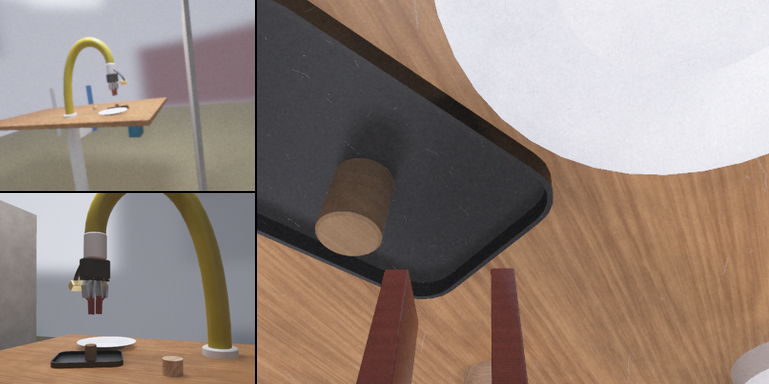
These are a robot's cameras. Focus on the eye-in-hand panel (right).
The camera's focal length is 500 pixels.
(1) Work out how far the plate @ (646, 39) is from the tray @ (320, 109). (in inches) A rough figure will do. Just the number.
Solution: 5
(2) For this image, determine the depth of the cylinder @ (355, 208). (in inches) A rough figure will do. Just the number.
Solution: 8
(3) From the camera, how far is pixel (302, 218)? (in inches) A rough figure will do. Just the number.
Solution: 10
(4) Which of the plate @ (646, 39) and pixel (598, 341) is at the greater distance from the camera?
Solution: pixel (598, 341)
